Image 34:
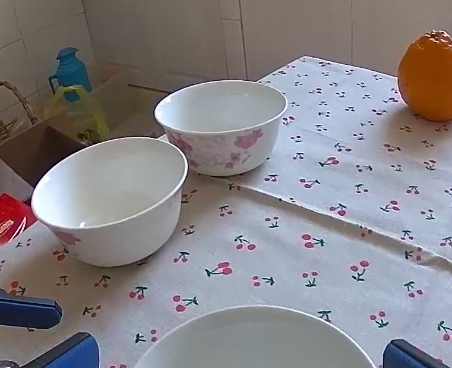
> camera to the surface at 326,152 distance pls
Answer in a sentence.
That's 15.5 inches.
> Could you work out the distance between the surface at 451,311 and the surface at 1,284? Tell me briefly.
About 12.5 inches apart.
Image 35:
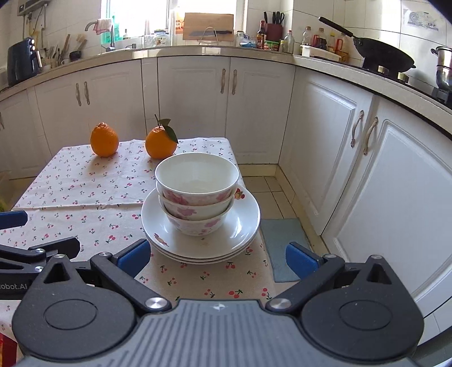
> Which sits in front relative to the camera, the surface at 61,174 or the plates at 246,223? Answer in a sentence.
The nearer one is the plates at 246,223.
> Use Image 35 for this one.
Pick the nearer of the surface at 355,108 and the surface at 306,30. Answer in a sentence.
The nearer one is the surface at 355,108.
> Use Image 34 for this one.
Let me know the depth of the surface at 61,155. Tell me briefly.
44.0 inches.
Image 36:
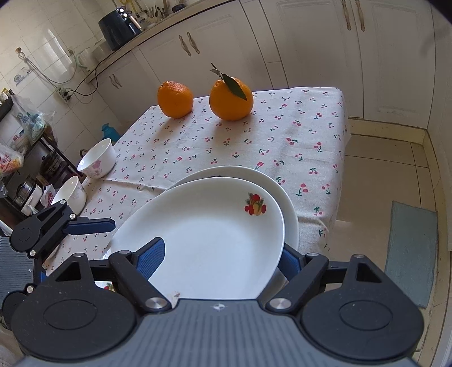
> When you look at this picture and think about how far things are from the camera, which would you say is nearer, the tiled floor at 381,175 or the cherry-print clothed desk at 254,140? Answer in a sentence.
The cherry-print clothed desk is closer.
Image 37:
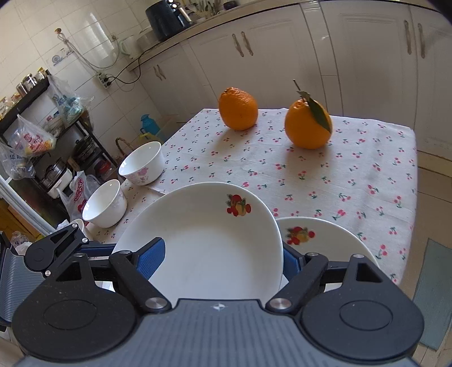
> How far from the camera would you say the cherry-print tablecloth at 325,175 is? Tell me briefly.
About 10.8 inches from the camera.
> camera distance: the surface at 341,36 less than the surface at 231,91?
No.
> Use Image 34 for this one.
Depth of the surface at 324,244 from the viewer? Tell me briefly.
Somewhere near 11.8 inches.
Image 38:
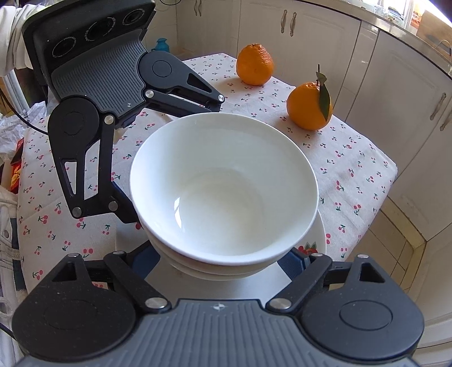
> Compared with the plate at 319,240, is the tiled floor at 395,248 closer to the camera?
No.
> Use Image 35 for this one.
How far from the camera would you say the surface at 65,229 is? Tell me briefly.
Looks like 12.3 inches.
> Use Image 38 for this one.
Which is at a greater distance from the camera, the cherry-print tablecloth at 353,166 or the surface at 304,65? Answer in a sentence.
The surface at 304,65 is deeper.
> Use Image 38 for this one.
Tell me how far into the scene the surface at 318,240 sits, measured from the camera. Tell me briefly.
Looks like 6.8 inches.
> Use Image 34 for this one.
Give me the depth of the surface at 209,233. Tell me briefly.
12.6 inches, roughly.
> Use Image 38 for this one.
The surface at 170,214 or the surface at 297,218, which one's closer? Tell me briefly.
The surface at 297,218.
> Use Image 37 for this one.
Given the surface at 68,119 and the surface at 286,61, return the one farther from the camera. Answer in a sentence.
I think the surface at 68,119.
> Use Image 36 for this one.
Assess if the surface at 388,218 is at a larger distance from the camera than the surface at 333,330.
Yes.
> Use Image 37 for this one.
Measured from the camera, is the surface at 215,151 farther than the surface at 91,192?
No.
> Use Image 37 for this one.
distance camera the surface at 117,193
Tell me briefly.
Looks like 14.6 inches.
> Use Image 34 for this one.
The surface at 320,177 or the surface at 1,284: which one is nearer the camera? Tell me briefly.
Should be the surface at 1,284.
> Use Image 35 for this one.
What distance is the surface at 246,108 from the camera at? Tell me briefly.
44.1 inches.
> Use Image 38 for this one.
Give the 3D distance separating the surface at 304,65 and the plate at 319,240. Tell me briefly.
Approximately 40.9 inches.
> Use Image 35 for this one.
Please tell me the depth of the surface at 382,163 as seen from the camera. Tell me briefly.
20.3 inches.
